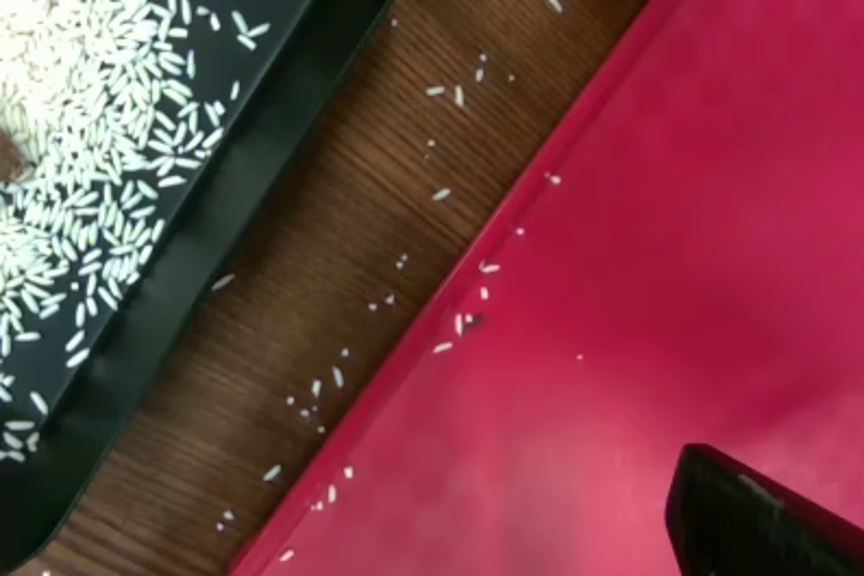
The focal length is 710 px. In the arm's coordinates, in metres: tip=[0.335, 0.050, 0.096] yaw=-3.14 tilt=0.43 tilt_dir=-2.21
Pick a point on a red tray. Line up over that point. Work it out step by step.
Red tray: at (754, 240)
Going straight down, the gripper lands at: (226, 310)
Error right in the picture ~ 0.182 m
Error up in the picture ~ 0.017 m
Picture right, in the arm's axes = (cos(yaw), sin(yaw)) = (cos(-3.14), sin(-3.14)) = (-1.000, -0.002)
Picture up, in the arm's axes = (-sin(yaw), cos(yaw)) = (0.002, -1.000)
Move = error right * picture right + error up * picture up = 0.182 * (-1.000, -0.002) + 0.017 * (0.002, -1.000) = (-0.182, -0.017) m
Goal = tip + move = (0.335, 0.050) + (-0.182, -0.017) = (0.153, 0.033) m
Length of the move = sqrt((-0.182)**2 + (-0.017)**2) = 0.183 m
Lined up before the move (within 0.02 m)? 0.183 >= 0.02, so no
